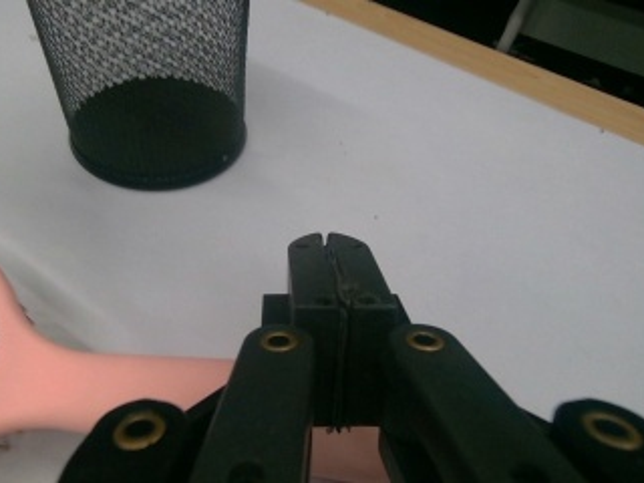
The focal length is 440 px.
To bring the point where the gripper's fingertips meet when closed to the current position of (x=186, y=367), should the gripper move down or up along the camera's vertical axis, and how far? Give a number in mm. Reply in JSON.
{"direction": "down", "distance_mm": 20}

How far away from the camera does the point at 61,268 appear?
0.511 ft

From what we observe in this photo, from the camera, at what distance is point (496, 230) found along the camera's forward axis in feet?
0.686

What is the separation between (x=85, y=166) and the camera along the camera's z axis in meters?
0.187

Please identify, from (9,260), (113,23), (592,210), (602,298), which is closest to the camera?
(113,23)

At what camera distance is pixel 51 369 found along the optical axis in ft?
0.345

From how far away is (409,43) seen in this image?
1.148 feet

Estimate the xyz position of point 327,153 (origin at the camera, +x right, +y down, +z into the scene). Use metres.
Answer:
(0.002, -0.045, 0.225)

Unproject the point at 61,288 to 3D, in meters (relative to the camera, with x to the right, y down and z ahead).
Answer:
(-0.094, 0.017, 0.150)

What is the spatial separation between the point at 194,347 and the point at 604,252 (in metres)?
0.187

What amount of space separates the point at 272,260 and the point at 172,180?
0.058 m

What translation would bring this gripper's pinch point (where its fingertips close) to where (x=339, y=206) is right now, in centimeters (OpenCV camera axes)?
(0.8, -2.5, 8.9)

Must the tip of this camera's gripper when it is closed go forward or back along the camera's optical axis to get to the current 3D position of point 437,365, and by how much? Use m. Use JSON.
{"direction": "back", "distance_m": 0.049}

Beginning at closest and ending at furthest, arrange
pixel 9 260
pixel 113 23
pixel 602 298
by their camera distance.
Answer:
1. pixel 113 23
2. pixel 9 260
3. pixel 602 298

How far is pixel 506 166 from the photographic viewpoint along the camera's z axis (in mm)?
243

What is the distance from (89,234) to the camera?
0.549 feet

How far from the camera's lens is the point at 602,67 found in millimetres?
1425

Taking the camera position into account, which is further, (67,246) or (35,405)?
(67,246)

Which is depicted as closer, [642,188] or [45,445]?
[45,445]

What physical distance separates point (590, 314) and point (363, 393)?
0.149 metres

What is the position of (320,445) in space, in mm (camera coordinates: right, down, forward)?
(0, 41, 89)

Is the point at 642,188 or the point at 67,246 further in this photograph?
the point at 642,188

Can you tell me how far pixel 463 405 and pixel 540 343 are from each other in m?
0.133

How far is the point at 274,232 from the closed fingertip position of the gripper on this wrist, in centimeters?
7.6

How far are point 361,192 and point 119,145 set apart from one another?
0.109 metres

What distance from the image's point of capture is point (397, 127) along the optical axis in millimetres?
251

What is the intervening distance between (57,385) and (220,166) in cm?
11.8
